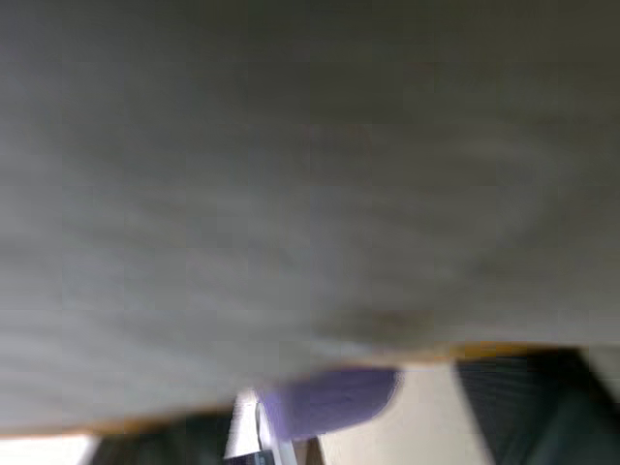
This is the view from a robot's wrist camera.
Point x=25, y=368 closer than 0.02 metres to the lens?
No.
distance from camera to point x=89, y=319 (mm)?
~44 millimetres.
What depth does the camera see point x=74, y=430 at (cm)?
~7.2 centimetres.
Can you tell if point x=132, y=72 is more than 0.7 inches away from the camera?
Yes.
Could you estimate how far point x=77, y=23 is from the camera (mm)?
~24 millimetres.
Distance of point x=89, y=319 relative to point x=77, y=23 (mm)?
~32 millimetres.
